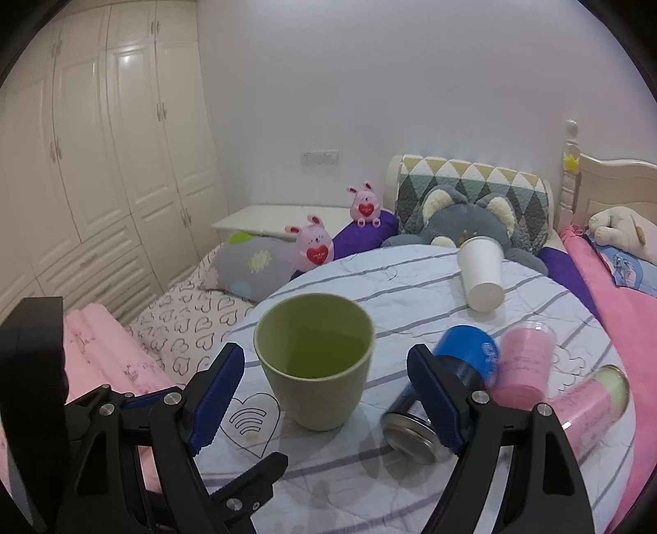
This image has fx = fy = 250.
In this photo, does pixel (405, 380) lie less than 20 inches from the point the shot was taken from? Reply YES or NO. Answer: YES
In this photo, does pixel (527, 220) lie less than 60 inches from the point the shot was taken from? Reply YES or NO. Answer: YES
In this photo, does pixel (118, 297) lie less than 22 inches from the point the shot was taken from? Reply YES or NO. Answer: NO
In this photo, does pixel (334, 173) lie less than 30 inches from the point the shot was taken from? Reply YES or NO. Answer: NO
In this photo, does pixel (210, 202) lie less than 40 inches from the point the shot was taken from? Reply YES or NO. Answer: NO
